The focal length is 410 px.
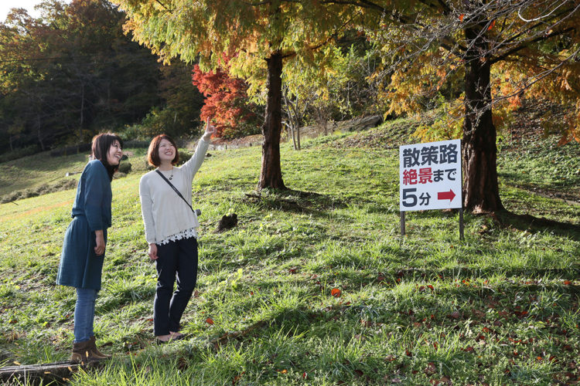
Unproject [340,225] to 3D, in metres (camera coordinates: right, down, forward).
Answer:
(0.78, 0.51, 6.31)

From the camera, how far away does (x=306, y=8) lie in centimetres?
595

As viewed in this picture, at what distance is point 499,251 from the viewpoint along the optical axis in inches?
191

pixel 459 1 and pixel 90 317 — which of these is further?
pixel 459 1

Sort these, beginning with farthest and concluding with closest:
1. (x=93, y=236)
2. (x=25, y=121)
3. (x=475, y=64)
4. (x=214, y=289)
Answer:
(x=25, y=121) → (x=475, y=64) → (x=214, y=289) → (x=93, y=236)

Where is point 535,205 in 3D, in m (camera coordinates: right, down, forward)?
(5.15, 0.27, 8.55)

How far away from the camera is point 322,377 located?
2627mm

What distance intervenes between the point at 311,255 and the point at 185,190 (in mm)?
2135

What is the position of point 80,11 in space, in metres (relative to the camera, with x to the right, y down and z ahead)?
(-19.15, -16.60, 37.31)

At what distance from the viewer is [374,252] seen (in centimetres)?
477

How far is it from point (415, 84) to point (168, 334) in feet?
21.4

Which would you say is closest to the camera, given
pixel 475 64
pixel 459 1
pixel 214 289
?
pixel 214 289

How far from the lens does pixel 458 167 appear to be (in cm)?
524

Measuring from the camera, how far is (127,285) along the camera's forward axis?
479 cm

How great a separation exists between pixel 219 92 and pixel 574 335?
20.0 m

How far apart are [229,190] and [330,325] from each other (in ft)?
20.7

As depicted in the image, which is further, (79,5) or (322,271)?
(79,5)

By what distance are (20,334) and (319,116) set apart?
60.0 ft

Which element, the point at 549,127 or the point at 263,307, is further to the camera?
the point at 549,127

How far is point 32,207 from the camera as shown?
14.6 metres

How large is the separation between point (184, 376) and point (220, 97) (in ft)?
63.2

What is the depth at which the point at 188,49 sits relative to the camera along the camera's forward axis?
6168mm

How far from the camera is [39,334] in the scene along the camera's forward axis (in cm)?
398
